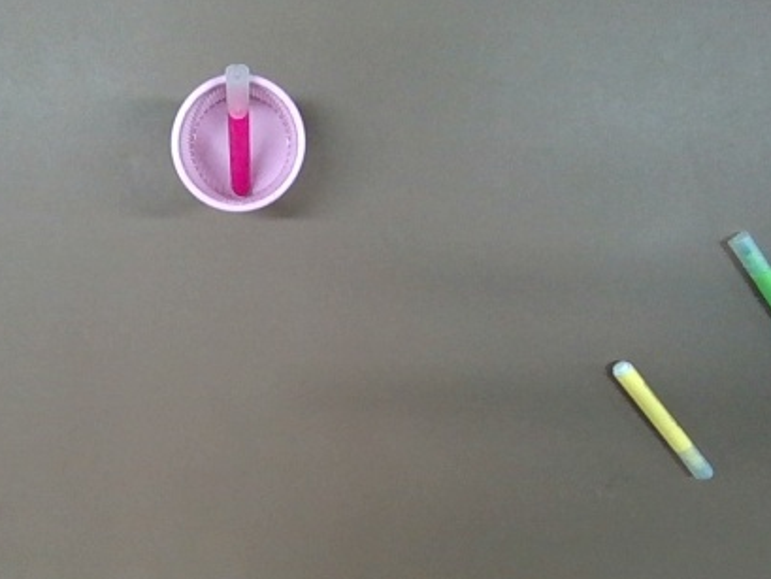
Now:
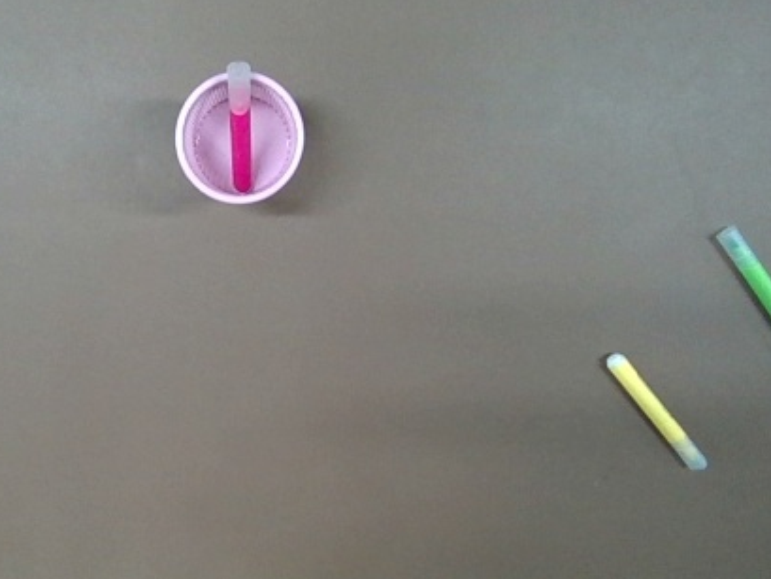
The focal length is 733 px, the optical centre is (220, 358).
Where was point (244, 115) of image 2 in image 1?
[242, 119]
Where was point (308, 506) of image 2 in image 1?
[307, 514]
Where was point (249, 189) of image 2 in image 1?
[248, 192]
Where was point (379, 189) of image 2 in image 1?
[382, 192]
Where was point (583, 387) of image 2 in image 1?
[588, 395]
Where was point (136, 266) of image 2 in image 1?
[131, 271]
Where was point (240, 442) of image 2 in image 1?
[238, 449]
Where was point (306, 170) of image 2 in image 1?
[307, 174]
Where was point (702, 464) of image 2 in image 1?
[708, 474]
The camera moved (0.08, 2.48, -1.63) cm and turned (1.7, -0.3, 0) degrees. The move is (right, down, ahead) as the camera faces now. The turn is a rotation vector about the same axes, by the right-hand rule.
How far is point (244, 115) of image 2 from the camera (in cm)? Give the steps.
Same point in image 1: (242, 119)
Lens distortion: small
Without the rotation = (242, 119) rotated by (-1.7, 0.3, 0) degrees = (246, 143)
Disparity in y = 143 - 115 = 28 px
Pixels from centre = 143 - 358 = -215 px
Depth = (focal length * move down - pixels from centre * move ahead) / disparity = (733 * 2.48 - (-215) * (-1.63)) / 28 = (1817.84 - 350.45) / 28 = 1467.39 / 28 = 52.4 cm
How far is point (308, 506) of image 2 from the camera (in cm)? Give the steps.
Same point in image 1: (307, 514)
Lens distortion: small
Without the rotation = (307, 514) rotated by (-1.7, 0.3, 0) degrees = (312, 537)
Disparity in y = 537 - 506 = 31 px
Pixels from centre = 537 - 358 = 179 px
Depth = (focal length * move down - pixels from centre * move ahead) / disparity = (733 * 2.48 - 179 * (-1.63)) / 31 = (1817.84 - (-291.77)) / 31 = 2109.61 / 31 = 68.1 cm
